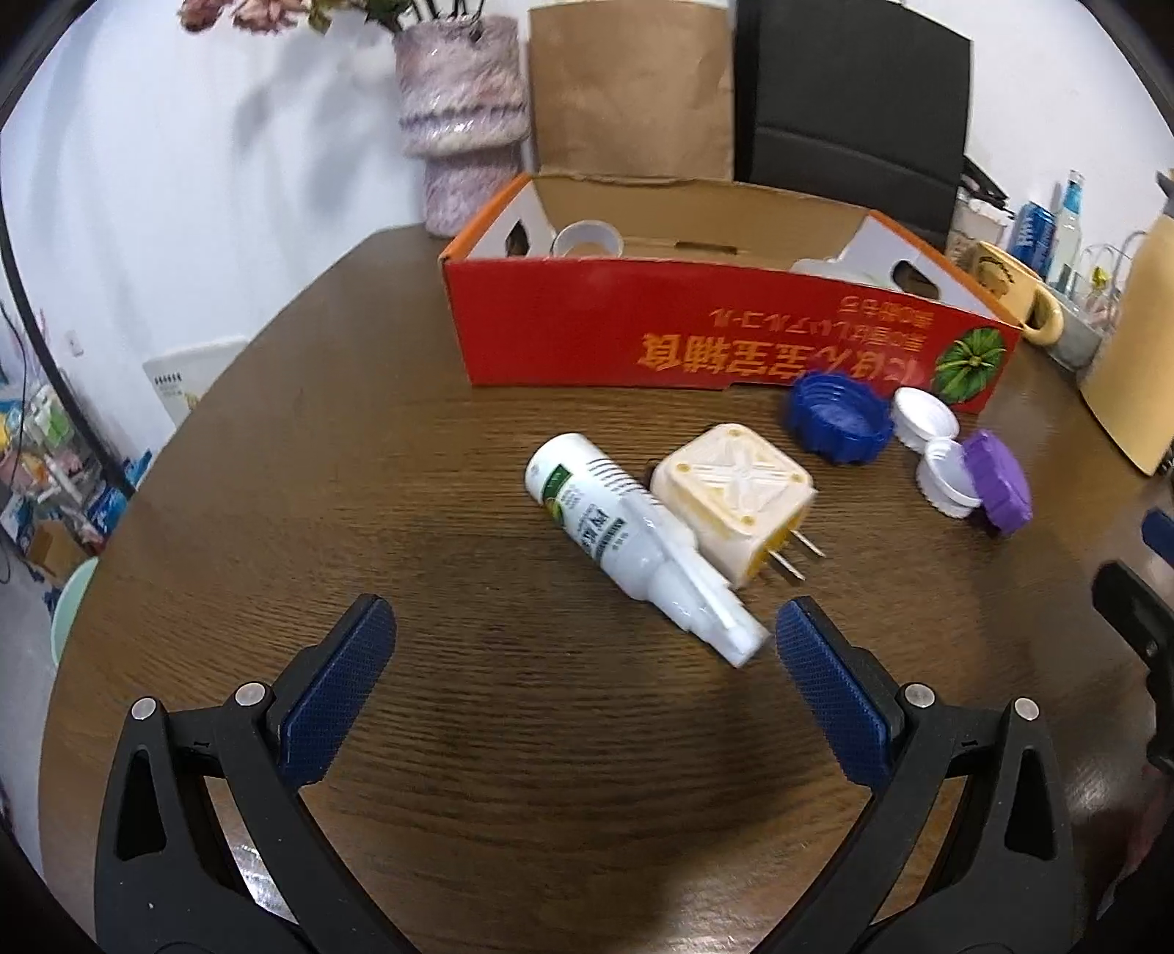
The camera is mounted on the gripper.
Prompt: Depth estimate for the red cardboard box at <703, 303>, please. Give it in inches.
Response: 7.0in

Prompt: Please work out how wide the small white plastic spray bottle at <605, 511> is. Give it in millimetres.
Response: 26mm

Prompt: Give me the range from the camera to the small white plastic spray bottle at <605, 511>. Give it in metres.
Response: 0.135m

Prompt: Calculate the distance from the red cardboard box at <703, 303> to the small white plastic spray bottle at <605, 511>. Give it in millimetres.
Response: 103mm

